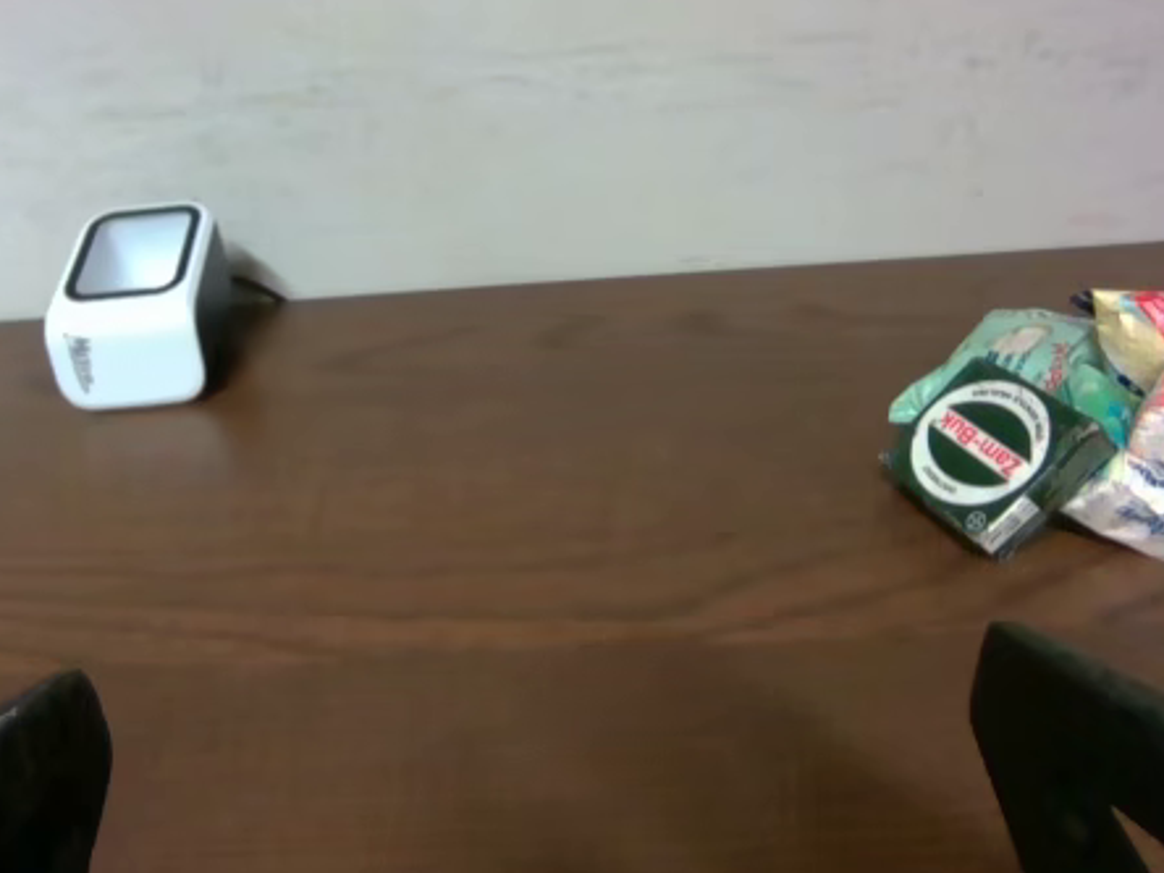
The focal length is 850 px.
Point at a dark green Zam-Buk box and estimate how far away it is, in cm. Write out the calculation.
Location: (997, 454)
Opposite edges: (934, 513), (1049, 399)
Apparent size = sqrt((1049 - 934)^2 + (513 - 399)^2) = 162 px
Real size ≈ 6.2 cm
Depth = focal length * real size / apparent size = 850 * 6.2 / 162 = 32.5 cm
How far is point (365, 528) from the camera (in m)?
0.391
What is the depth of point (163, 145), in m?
0.569
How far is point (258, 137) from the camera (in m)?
0.565
